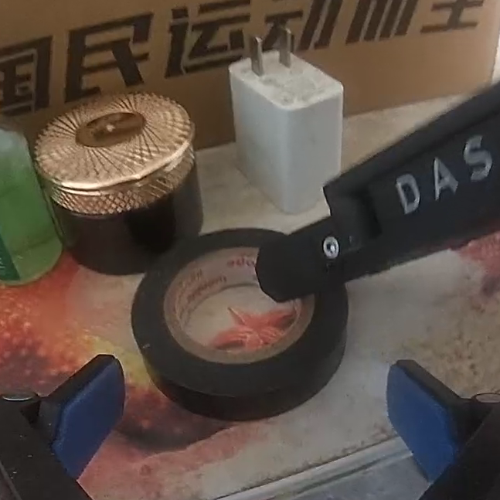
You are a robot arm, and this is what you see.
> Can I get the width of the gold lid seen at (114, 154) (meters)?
about 0.051 m
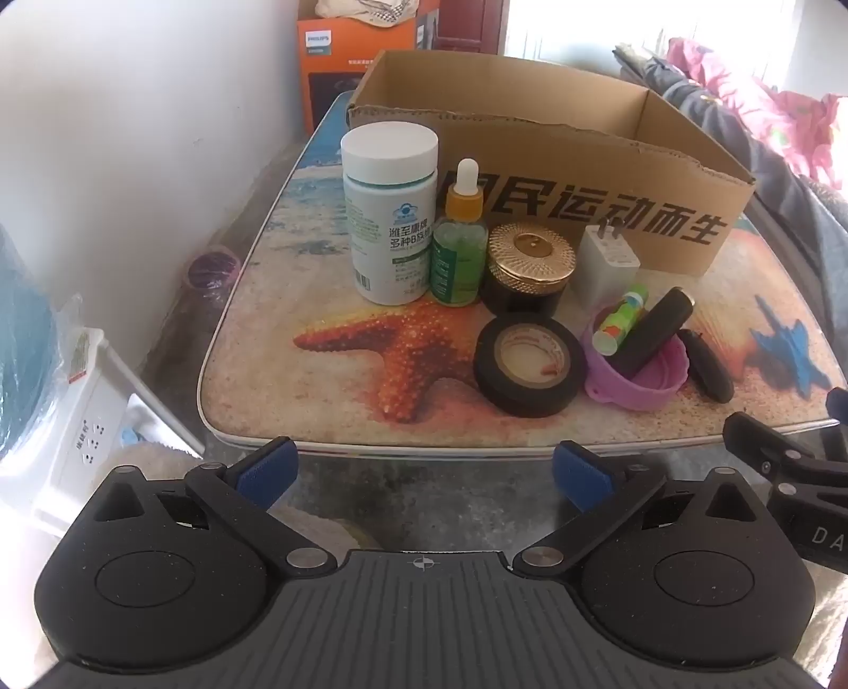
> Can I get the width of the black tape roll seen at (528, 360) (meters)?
about 0.064 m
